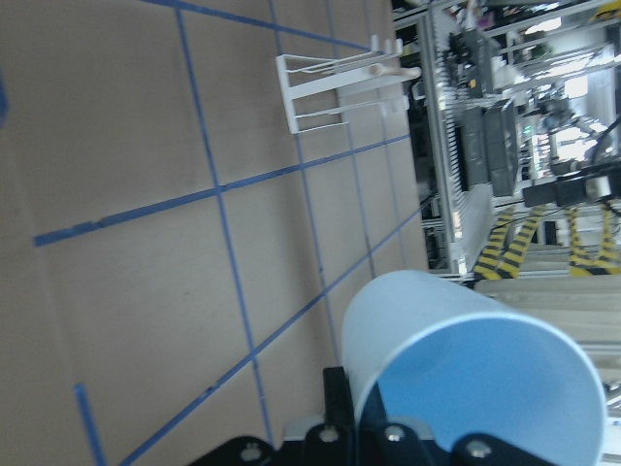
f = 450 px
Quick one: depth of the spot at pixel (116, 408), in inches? It's about 17.5 in away.
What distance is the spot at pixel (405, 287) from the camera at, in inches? Approximately 7.4 in.
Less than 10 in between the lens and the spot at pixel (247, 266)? nope
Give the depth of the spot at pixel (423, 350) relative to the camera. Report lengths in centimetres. 22.8 cm or so.
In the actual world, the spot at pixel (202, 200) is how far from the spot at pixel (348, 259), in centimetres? Roughly 44.0 cm.
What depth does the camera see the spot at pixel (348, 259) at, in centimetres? Estimated at 95.0 cm.
